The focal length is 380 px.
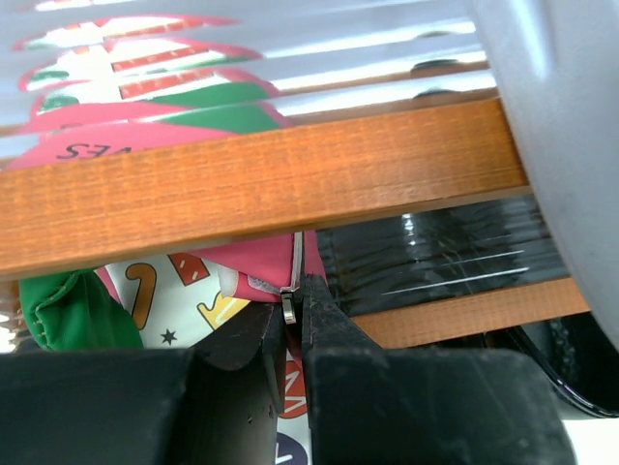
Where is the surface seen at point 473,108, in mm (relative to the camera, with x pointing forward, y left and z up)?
(77, -33, 27)

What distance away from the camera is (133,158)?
0.237ft

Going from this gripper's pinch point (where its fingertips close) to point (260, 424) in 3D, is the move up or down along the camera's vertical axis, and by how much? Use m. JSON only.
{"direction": "down", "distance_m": 0.017}

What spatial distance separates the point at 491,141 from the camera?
0.249ft

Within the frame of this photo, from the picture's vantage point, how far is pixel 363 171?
7.4cm

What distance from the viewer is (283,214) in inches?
2.81

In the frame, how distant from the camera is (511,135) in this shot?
3.01 inches

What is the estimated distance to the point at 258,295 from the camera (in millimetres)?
110

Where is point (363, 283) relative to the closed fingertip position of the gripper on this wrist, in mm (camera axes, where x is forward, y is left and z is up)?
(108, -40, -14)

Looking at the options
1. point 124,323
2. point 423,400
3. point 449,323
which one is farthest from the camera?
point 449,323

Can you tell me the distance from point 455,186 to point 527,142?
0.048ft

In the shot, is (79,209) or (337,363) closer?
(337,363)

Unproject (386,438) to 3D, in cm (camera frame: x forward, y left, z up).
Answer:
(3.0, -0.6, -1.6)

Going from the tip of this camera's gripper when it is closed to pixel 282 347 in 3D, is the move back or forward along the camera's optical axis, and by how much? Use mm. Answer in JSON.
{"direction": "back", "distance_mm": 48}

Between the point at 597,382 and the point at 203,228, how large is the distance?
290 millimetres

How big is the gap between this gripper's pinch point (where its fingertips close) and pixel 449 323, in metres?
0.10

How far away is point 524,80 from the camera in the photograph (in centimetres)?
6.6

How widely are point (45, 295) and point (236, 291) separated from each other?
47mm

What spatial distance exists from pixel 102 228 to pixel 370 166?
2.05 inches

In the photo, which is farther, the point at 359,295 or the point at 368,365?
the point at 359,295

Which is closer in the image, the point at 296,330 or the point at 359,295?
the point at 296,330

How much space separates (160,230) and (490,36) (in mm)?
73

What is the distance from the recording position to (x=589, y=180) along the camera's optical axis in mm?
57

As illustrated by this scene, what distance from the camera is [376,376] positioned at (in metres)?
0.03

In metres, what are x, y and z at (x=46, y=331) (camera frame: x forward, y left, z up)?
(0.092, 0.065, -0.023)

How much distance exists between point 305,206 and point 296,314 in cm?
5.0

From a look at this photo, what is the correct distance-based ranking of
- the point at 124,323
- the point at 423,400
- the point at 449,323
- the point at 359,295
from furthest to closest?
1. the point at 359,295
2. the point at 449,323
3. the point at 124,323
4. the point at 423,400
